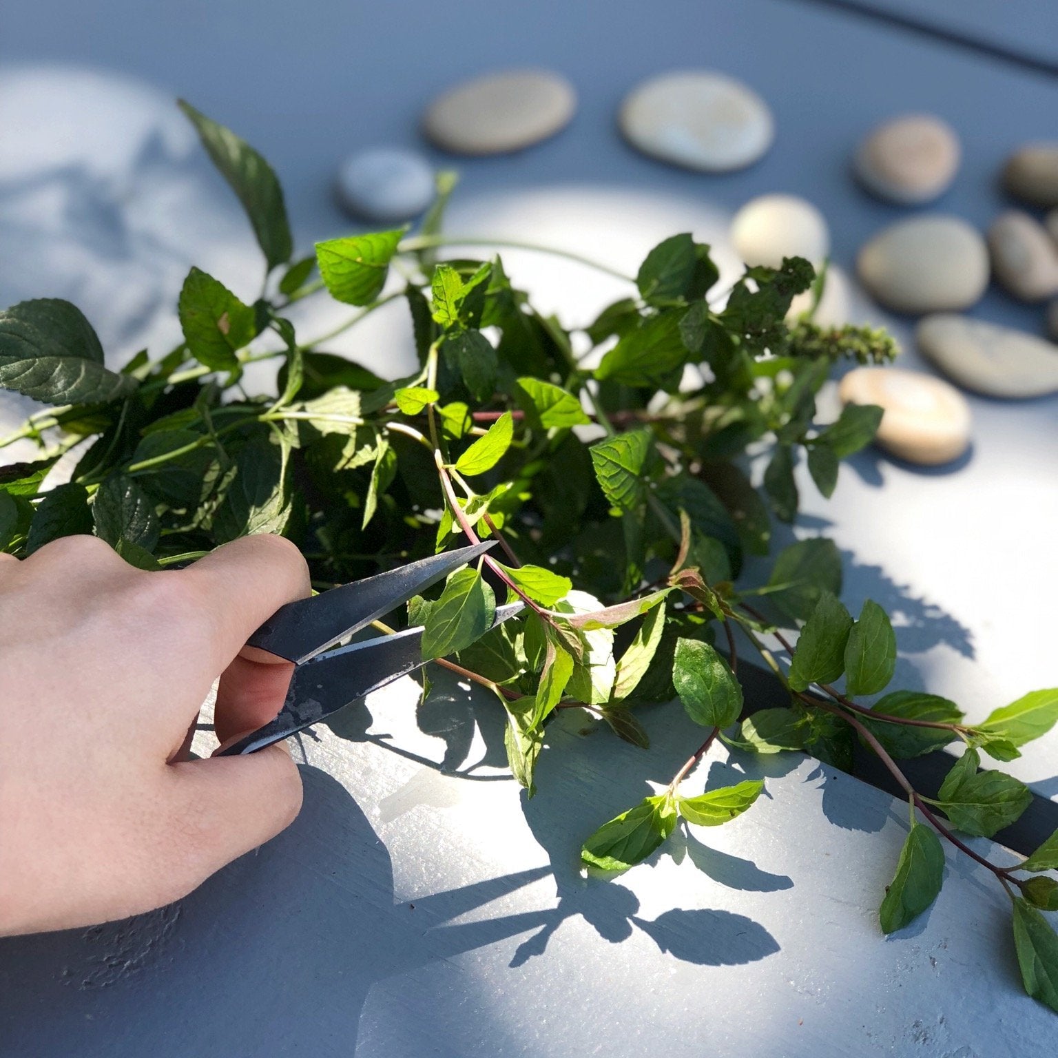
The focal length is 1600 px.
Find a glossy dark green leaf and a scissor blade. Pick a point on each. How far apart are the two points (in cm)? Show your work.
Glossy dark green leaf: at (249, 184), depth ~ 49.3 cm
Scissor blade: at (345, 680), depth ~ 40.9 cm
Difference across the image ~ 15.0 cm
Depth difference = 49.3 - 40.9 = 8.4 cm
Total distance = sqrt(difference across the image**2 + depth difference**2) = sqrt(15.0**2 + 8.4**2) = 17.2 cm
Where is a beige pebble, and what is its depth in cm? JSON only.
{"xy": [501, 112], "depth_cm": 66.0}
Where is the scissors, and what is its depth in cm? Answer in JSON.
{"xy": [355, 659], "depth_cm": 40.8}
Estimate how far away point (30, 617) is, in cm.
36.2
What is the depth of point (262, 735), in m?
0.400
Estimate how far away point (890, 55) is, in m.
0.730
